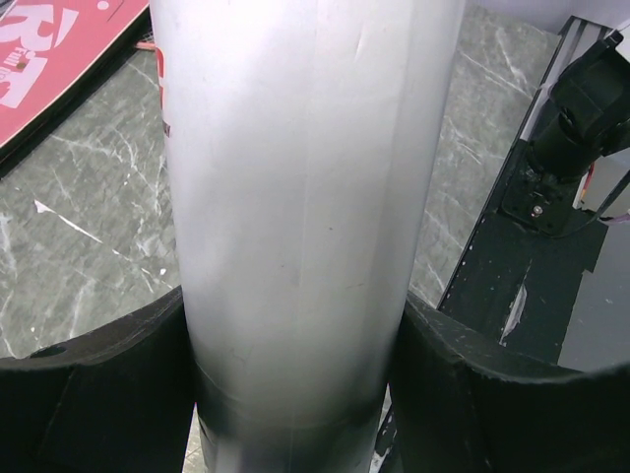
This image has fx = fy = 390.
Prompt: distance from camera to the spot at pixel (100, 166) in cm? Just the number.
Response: 44.2

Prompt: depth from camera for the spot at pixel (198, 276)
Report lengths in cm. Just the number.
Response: 8.7

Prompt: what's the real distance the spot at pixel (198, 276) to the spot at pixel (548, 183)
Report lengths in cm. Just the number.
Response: 45.8

